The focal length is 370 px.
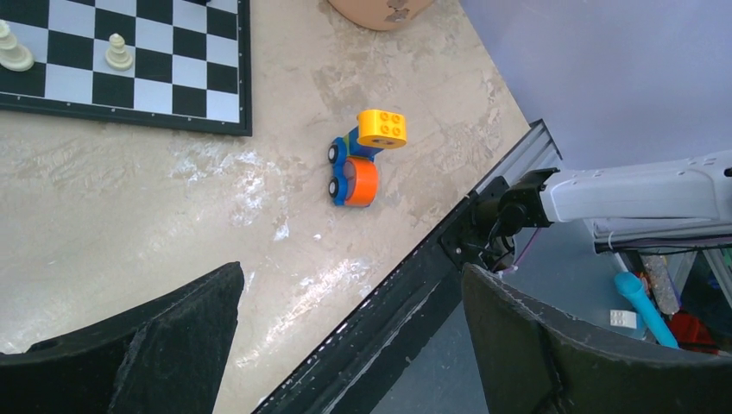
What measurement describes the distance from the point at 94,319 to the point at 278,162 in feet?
0.839

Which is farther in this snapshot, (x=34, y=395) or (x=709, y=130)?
(x=709, y=130)

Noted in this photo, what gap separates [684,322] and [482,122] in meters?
1.687

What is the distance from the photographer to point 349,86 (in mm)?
554

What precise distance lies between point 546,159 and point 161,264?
2.374 feet

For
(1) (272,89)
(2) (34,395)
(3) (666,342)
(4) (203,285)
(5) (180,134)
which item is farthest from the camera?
(3) (666,342)

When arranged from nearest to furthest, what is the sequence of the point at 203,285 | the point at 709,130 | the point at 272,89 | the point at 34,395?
the point at 34,395 → the point at 203,285 → the point at 272,89 → the point at 709,130

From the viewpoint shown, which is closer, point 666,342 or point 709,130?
point 709,130

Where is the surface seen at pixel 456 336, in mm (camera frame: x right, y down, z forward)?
(130, 195, 571)

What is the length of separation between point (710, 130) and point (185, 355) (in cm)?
79.9

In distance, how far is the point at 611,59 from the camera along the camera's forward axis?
634 mm

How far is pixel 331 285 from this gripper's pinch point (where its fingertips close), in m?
0.351

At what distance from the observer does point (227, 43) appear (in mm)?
447

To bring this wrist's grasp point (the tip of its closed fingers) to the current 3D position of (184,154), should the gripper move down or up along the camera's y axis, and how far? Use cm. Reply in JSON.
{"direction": "up", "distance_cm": 8.8}

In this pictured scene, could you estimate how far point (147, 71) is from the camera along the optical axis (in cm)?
39.7

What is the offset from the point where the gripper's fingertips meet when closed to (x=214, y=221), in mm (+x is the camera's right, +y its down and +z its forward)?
(-174, -12, 279)

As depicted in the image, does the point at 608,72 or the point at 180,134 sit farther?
the point at 608,72

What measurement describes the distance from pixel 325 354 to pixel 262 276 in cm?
12.8

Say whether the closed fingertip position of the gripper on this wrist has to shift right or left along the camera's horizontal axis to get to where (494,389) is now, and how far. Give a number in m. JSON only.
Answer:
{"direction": "right", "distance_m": 0.045}

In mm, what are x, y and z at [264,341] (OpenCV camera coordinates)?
(-126, 154, 434)

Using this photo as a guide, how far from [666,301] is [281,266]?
0.908 metres

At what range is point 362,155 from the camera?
0.496m

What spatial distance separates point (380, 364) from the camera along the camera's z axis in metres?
0.498

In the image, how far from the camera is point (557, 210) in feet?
1.586

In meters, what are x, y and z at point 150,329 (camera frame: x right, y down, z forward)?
(-0.050, 0.027, 0.083)

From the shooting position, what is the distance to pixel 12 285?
0.331 meters

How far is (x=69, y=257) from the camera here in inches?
13.96
